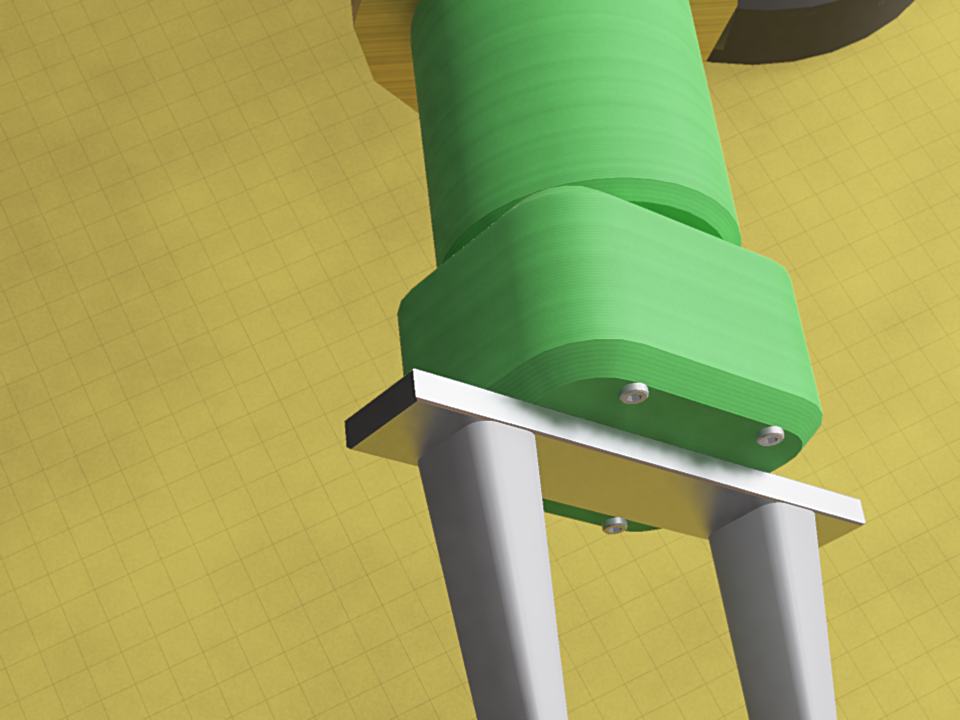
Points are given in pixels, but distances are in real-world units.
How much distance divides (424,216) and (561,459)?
206 mm

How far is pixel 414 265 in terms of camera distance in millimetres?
485

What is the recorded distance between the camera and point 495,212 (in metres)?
0.315

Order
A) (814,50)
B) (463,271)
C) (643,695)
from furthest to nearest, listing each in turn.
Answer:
(814,50) > (643,695) > (463,271)

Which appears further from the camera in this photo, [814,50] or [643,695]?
[814,50]

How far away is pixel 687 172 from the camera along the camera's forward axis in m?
0.317

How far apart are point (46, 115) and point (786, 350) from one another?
272mm

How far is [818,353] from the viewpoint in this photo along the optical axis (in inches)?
18.77

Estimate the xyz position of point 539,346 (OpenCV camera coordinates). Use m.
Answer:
(0.010, -0.002, 0.287)

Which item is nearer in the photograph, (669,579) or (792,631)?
(792,631)

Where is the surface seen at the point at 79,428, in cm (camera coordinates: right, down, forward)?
(-10.8, 1.8, 46.2)

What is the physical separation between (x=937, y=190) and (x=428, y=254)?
0.491 feet

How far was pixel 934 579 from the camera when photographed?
450 mm

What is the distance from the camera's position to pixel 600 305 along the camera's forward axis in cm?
28.8

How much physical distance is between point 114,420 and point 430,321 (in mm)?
176

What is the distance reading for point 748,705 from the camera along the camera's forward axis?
1.032ft

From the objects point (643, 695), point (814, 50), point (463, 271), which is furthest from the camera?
point (814, 50)

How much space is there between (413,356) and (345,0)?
23.7 cm

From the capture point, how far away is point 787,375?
310 millimetres

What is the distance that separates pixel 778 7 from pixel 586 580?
0.565 ft

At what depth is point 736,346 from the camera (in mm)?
304

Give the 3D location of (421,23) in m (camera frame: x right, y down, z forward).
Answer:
(-0.012, -0.069, 0.352)
